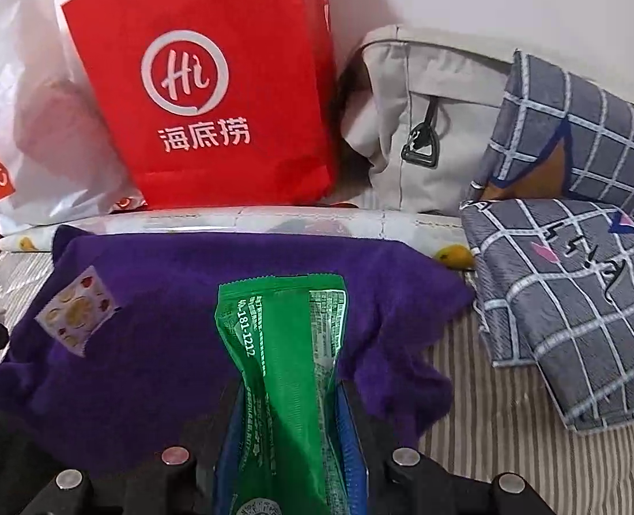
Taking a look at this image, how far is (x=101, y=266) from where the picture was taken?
1.005 feet

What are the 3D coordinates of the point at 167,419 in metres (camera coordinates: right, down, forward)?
(-0.103, 0.110, 0.210)

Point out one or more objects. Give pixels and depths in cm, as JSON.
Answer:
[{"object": "beige canvas bag", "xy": [422, 109], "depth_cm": 28.0}, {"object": "small printed sachet", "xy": [76, 318], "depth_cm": 23.9}]

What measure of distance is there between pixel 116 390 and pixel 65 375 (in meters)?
0.063

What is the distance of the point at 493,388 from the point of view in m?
0.216

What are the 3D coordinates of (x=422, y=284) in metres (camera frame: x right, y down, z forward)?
(0.074, 0.018, 0.242)

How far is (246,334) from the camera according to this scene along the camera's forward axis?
0.379ft

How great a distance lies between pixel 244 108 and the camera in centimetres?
29.1

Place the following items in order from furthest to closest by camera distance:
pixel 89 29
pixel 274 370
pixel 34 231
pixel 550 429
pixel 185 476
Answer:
pixel 34 231, pixel 89 29, pixel 550 429, pixel 274 370, pixel 185 476

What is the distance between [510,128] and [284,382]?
0.242 meters

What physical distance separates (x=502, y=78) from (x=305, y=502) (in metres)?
0.305

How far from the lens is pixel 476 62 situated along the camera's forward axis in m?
0.237

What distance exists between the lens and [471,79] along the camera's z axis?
244 mm

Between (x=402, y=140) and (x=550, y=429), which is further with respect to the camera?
(x=402, y=140)

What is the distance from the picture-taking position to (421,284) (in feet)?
0.796

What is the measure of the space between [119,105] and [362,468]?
0.370 metres

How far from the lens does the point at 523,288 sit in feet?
0.642

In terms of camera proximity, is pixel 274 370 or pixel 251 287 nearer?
pixel 274 370
